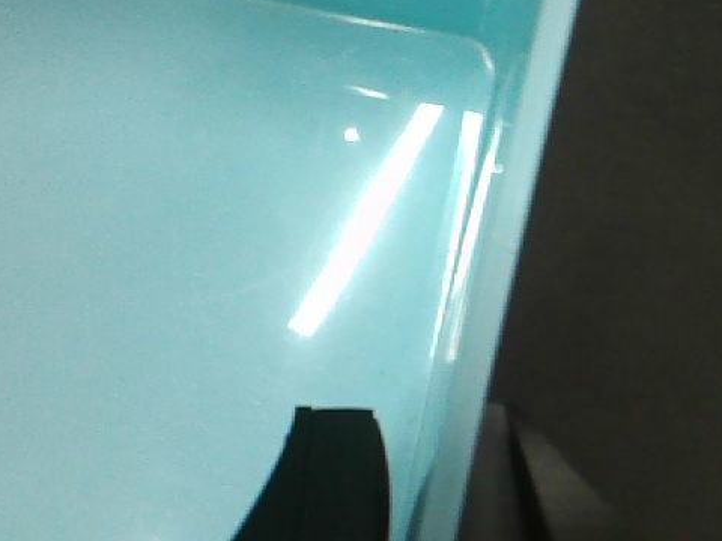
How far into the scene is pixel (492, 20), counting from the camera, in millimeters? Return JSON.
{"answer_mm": 185}

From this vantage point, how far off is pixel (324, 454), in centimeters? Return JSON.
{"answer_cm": 10}

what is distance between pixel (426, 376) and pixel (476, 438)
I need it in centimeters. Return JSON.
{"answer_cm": 10}

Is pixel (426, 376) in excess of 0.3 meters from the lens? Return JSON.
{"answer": false}

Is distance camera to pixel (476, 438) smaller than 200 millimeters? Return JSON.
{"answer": true}

